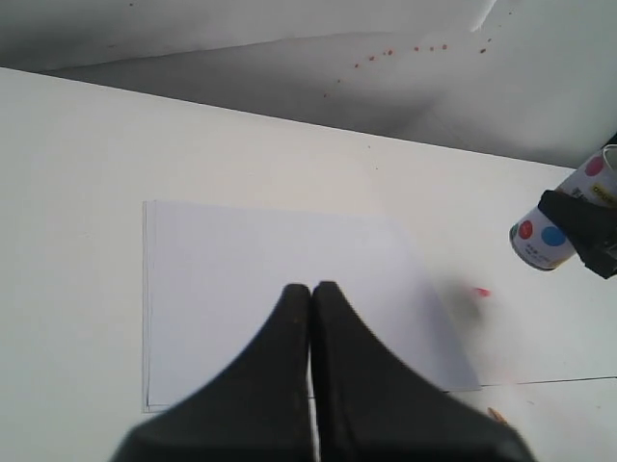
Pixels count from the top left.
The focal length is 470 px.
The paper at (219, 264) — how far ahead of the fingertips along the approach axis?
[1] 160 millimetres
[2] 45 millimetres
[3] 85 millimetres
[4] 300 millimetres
[4]
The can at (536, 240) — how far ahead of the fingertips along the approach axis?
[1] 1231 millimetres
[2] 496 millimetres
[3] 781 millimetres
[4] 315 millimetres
[4]
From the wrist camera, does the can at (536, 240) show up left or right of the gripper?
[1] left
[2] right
[2]
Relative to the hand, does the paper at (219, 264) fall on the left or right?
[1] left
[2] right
[1]
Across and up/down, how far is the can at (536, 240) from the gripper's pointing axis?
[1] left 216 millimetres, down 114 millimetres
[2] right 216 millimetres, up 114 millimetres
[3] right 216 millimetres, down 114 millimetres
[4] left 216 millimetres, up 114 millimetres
[3]
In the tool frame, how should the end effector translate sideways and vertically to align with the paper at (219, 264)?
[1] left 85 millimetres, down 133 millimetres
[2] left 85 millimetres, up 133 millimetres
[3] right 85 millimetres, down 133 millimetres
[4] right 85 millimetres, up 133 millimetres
[1]
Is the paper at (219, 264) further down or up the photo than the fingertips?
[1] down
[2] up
[2]
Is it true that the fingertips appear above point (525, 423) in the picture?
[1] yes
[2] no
[1]
